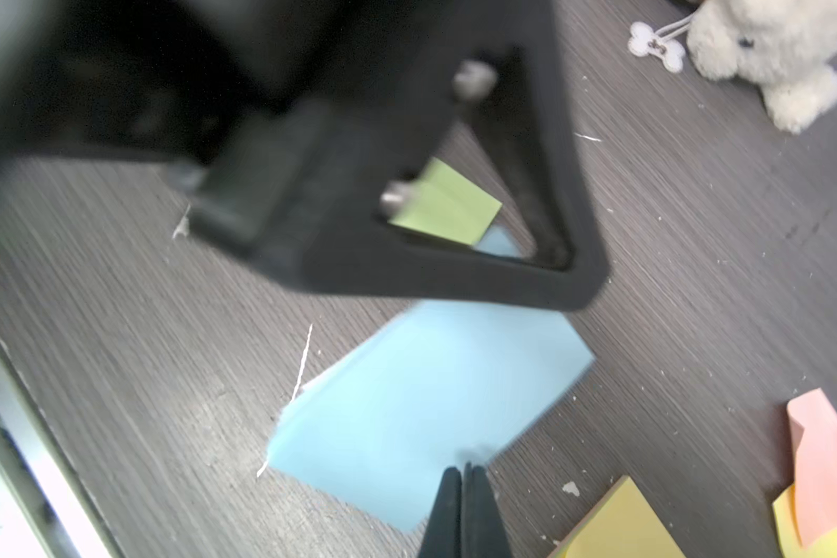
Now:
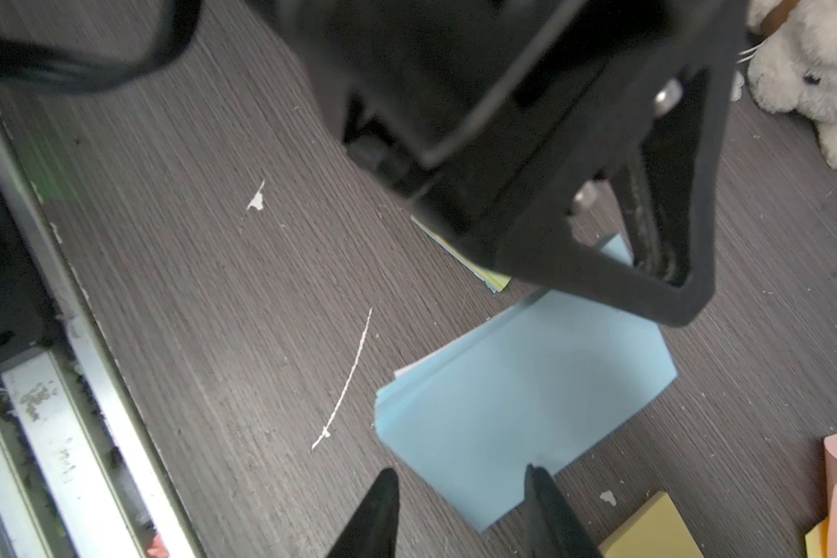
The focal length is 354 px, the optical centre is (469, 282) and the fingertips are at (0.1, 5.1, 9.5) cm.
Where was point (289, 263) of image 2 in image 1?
[222, 288]
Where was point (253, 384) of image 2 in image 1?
[190, 417]
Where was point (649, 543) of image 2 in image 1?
[614, 529]
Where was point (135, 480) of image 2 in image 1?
[68, 532]
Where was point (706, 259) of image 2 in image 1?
[592, 238]
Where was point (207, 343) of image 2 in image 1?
[138, 380]
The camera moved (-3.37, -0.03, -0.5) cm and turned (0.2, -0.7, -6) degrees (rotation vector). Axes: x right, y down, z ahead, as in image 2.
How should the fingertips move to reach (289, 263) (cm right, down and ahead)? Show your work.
Same point in image 1: (222, 288)
Lens distortion: small
Corrected for the turn = (222, 288) rotated by (-0.2, 0.7, 6) degrees = (229, 264)
Disparity in x = 229 − 289 = -60 px
Pixels from centre = 229 − 469 = -240 px
Depth = (focal length × move right − pixels from centre × move ahead) ÷ disparity = (354 × (-3.37) − (-240) × (-0.5)) ÷ (-60) = (-1192.98 − 120) ÷ (-60) = -1312.98 ÷ (-60) = 21.9 cm
Right of the camera = (x − centre x) × depth ÷ focal length = (289 − 469) × 21.9 ÷ 354 = -11.1 cm
Down from the camera = (y − centre y) × depth ÷ focal length = (263 − 282) × 21.9 ÷ 354 = -1.2 cm
Offset = (right, down, depth) − fingertips = (-11.1, -1.2, 21.9) − (0.1, 5.1, 9.5) = (-11.2, -6.3, 12.4) cm
If I closed now, would that point be between the fingertips? no
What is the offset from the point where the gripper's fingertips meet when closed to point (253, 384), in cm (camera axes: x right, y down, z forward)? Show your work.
Same point in image 1: (190, 417)
Lens distortion: small
Corrected for the turn = (190, 417) rotated by (-0.2, 0.7, 6) degrees = (184, 388)
Disparity in x = 184 − 253 = -69 px
Pixels from centre = 184 − 469 = -285 px
Depth = (focal length × move right − pixels from centre × move ahead) ÷ disparity = (354 × (-3.37) − (-285) × (-0.5)) ÷ (-69) = (-1192.98 − 142.5) ÷ (-69) = -1335.48 ÷ (-69) = 19.4 cm
Right of the camera ≈ -11.9 cm
Down from the camera ≈ 5.2 cm
Offset = (right, down, depth) − fingertips = (-11.9, 5.2, 19.4) − (0.1, 5.1, 9.5) = (-12.0, 0.1, 9.9) cm
If I closed now, would that point be between the fingertips? no
